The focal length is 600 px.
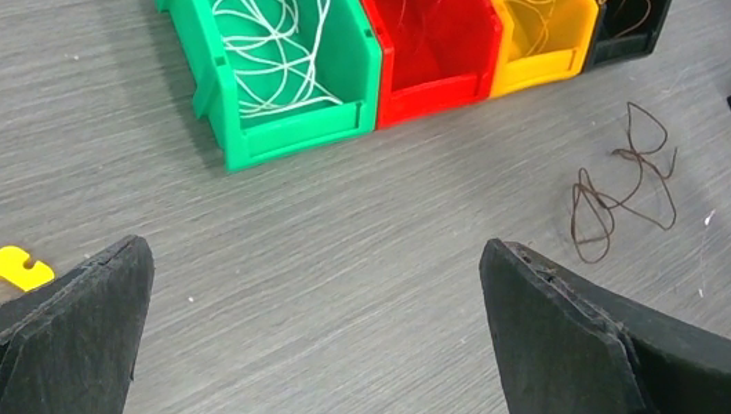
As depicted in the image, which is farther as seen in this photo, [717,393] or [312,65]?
[312,65]

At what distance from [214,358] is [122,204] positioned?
0.12m

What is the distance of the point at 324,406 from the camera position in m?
0.41

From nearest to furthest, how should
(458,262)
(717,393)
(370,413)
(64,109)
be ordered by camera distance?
(717,393) < (64,109) < (370,413) < (458,262)

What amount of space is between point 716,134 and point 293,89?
0.51m

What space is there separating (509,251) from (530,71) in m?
0.44

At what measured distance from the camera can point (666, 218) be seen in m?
0.62

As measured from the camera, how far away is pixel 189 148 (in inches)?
16.59

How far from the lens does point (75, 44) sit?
406mm

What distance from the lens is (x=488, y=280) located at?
5.75 inches

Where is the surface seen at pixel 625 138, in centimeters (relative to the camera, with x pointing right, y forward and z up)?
(26.8, 62.5, 7.1)

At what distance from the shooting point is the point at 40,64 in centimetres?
39.3

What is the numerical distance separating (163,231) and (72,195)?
62mm

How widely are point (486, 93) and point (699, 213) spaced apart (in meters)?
0.30

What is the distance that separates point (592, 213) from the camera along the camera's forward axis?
1.882ft

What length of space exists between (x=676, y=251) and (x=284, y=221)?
0.41 metres

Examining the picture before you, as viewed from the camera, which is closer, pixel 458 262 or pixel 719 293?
pixel 458 262

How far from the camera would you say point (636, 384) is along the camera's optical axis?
0.08 m

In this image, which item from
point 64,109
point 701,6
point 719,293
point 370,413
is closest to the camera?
point 64,109

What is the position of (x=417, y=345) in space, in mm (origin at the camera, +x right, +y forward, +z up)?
(38, 455, -103)

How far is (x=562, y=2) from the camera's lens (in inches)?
21.92

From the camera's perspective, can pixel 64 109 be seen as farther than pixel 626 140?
No

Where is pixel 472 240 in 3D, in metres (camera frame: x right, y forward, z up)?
(0.088, 0.505, -0.028)
